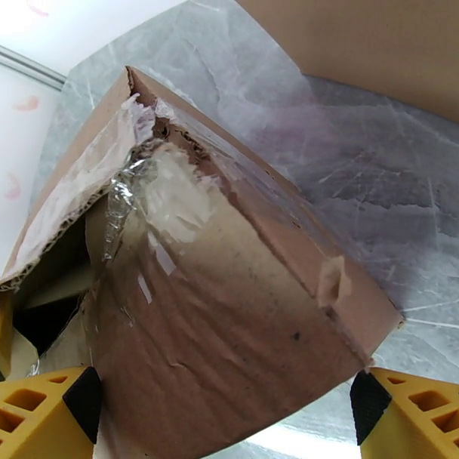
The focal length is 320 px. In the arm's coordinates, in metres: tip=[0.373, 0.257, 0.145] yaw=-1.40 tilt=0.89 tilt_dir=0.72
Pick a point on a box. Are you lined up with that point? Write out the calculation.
Box: pixel (226, 312)
Spot straight below the gripper: (232, 388)
Error right in the image ≈ 0.013 m
Error up in the image ≈ 0.025 m
Image right, in the arm's axes = (cos(yaw), sin(yaw)) = (cos(-1.40), sin(-1.40)) = (0.170, -0.985)
Image up, in the arm's axes = (-sin(yaw), cos(yaw)) = (0.985, 0.170)
Move = error right × image right + error up × image up = 0.013 × (0.170, -0.985) + 0.025 × (0.985, 0.170) = (0.027, -0.009) m
Goal = tip + move = (0.373, 0.257) + (0.027, -0.009) = (0.400, 0.248) m
Distance to move = √(0.027² + (-0.009)²) = 0.028 m
Lined up (within 0.02 m)? 0.028 ≥ 0.02, so no
